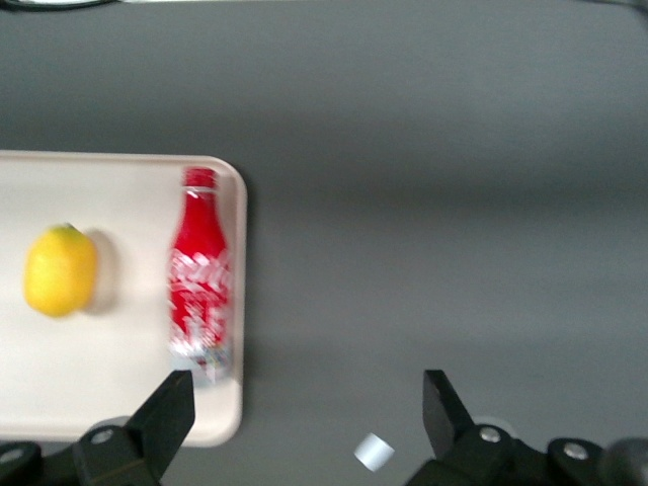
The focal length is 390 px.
What's the fingertip-to-target distance if the target is the bottle located at (200, 278) (meters)?

Approximately 0.200 metres

